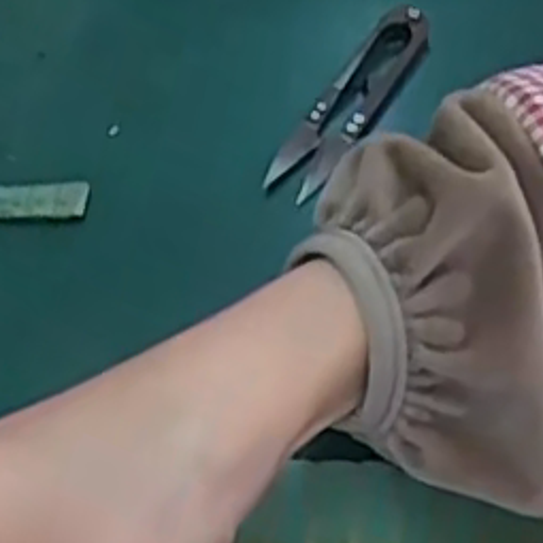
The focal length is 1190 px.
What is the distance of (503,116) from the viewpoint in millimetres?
307

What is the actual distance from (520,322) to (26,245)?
196 millimetres

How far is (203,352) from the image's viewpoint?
0.943 ft

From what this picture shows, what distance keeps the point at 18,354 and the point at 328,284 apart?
143mm

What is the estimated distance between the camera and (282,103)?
440 millimetres

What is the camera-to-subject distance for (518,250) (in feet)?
0.911

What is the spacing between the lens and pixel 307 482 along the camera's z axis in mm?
342

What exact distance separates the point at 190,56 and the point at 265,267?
0.097 meters

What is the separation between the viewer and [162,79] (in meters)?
0.447

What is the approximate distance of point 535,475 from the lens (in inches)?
11.07

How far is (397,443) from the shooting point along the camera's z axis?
0.292 meters

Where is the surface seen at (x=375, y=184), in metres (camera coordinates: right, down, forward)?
(0.027, -0.022, 0.300)

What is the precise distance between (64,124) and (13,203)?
0.042 m

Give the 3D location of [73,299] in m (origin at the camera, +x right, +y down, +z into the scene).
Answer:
(-0.067, 0.009, 0.405)

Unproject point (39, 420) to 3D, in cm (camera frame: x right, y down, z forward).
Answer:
(-5.3, 3.4, 27.5)

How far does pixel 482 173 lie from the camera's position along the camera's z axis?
282mm
